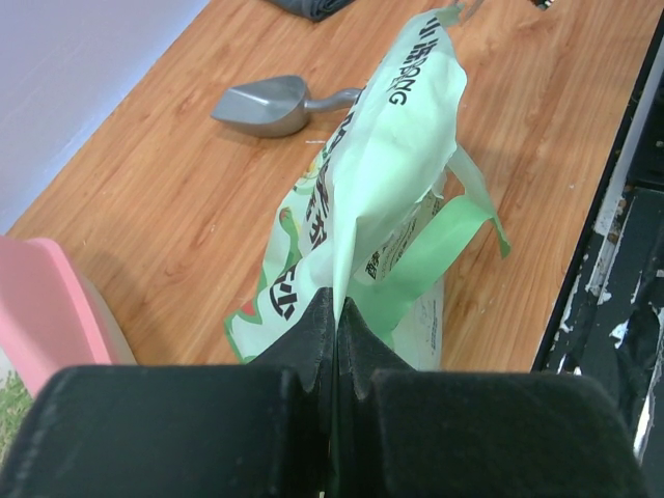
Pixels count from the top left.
Input: Work out which of the point at (628, 392) and the point at (169, 86) is closer to the camera.
Output: the point at (628, 392)
Input: The point at (172, 19) — depth (centimeters)? Roughly is fine.
Output: about 72 cm
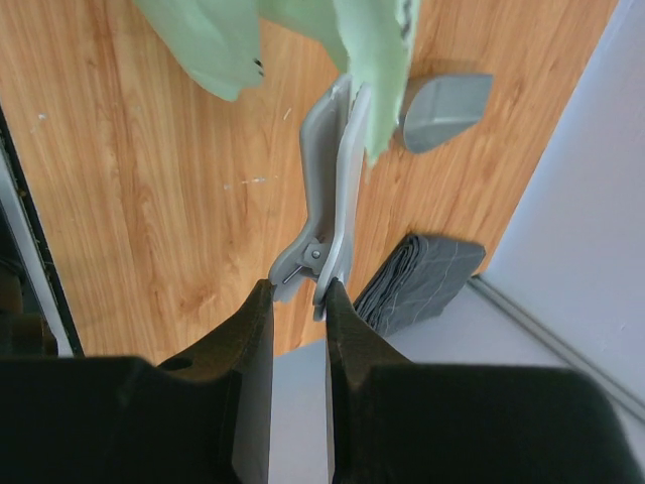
Input: Work out which of the point at (30, 136) and the point at (420, 200) is closer to the camera.
Output: the point at (30, 136)
Input: The point at (247, 359) — depth (centimeters)? Roughly is fine.
Output: about 8 cm
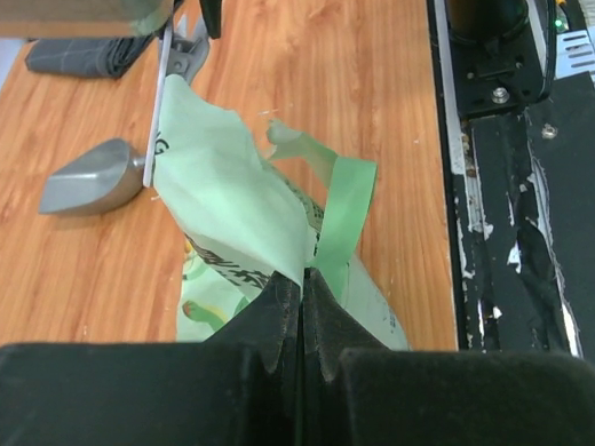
Input: Work out which of the point at (143, 333) and the point at (465, 237) is closer to the camera.
Output: the point at (465, 237)
Input: The point at (390, 236) — depth (centimeters)? Roughly is fine.
Output: about 36 cm
